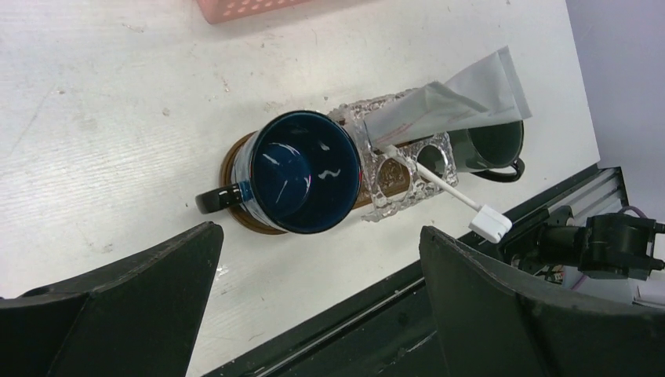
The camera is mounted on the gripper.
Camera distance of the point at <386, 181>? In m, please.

The camera is 0.287 meters from the point at <386, 181>.

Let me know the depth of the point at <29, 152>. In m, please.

Close to 0.259 meters.

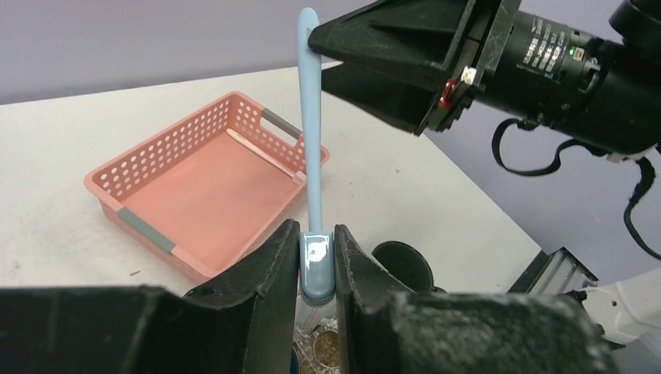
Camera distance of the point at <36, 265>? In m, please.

The camera is 0.402 meters from the point at <36, 265>.

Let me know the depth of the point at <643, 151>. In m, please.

Close to 0.197 meters.

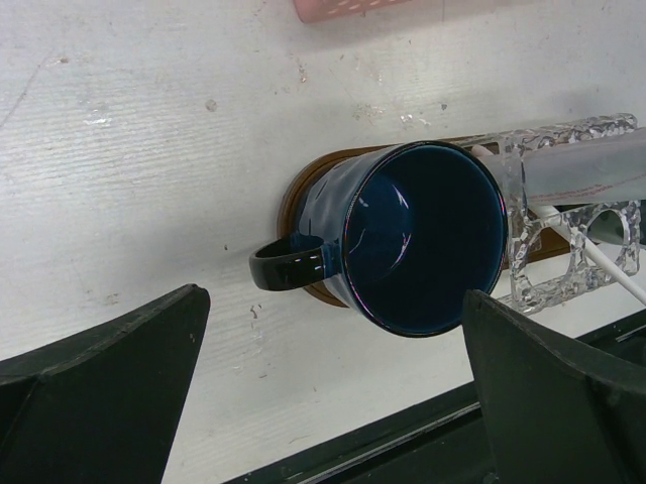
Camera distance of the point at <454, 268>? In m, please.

The camera is 0.231 meters from the point at <454, 268>.

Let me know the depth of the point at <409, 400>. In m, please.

Close to 0.335 meters.

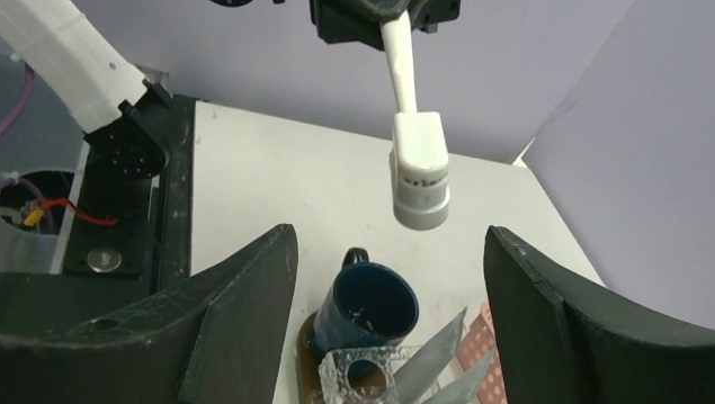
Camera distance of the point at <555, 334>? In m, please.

The camera is 0.081 meters from the point at <555, 334>.

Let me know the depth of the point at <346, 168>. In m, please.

Close to 0.799 meters.

